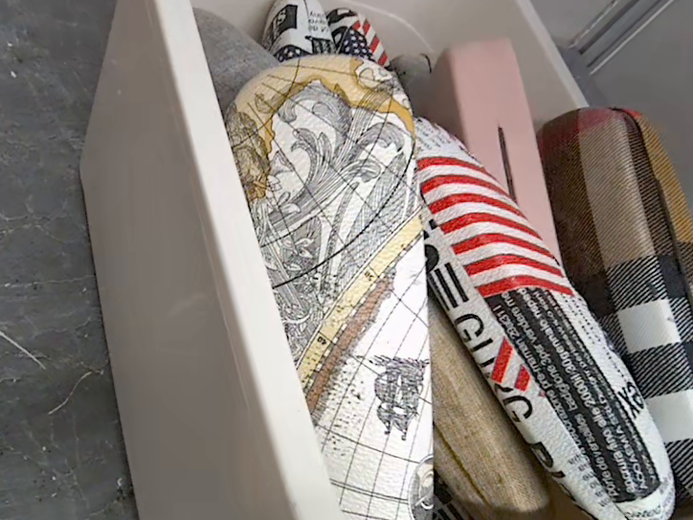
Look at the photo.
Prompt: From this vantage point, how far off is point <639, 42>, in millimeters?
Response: 943 millimeters.

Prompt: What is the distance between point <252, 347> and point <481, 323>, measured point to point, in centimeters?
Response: Roughly 9.7 centimeters.

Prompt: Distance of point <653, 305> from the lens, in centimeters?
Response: The camera is 27.6 centimeters from point <653, 305>.

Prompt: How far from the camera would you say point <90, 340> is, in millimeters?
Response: The depth is 325 millimeters.

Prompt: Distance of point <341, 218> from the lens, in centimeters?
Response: Maybe 20.1 centimeters.

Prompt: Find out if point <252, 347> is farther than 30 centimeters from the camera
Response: No.

